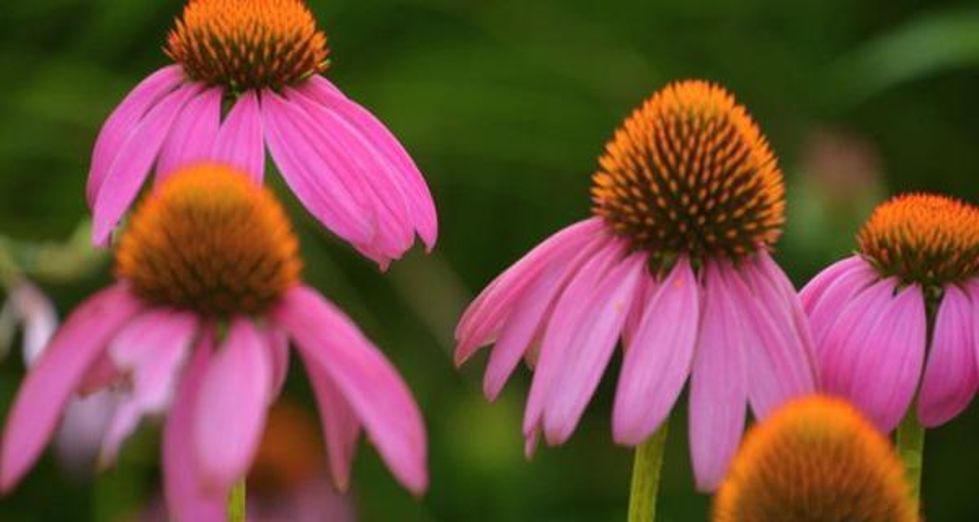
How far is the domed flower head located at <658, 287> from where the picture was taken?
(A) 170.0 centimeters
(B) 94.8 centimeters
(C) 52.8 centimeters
(C) 52.8 centimeters
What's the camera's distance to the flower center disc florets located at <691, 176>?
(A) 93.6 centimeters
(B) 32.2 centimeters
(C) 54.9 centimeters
(C) 54.9 centimeters
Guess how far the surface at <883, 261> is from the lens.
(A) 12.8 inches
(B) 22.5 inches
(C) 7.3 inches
(B) 22.5 inches
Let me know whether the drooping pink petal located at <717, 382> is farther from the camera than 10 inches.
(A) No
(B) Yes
(B) Yes
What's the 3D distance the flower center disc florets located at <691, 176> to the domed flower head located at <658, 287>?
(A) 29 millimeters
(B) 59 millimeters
(A) 29 millimeters
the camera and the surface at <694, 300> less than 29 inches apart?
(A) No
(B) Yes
(B) Yes
